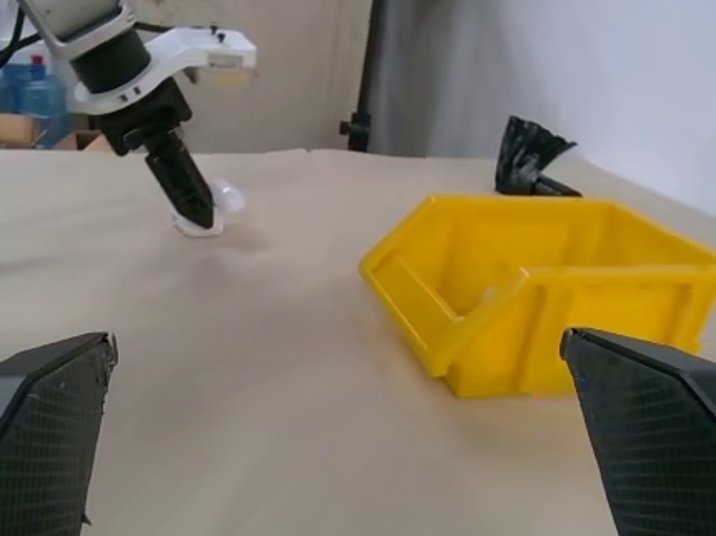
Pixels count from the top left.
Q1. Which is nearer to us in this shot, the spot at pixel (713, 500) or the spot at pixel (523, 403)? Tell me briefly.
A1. Looks like the spot at pixel (713, 500).

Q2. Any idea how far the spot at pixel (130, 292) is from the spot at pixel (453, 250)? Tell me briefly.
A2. approx 22.1 centimetres

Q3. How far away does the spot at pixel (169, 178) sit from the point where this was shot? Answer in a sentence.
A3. I'd say 47.5 centimetres.

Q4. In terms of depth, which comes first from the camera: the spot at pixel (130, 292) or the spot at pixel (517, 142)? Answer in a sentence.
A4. It's the spot at pixel (130, 292).

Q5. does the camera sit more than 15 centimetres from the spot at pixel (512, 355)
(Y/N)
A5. Y

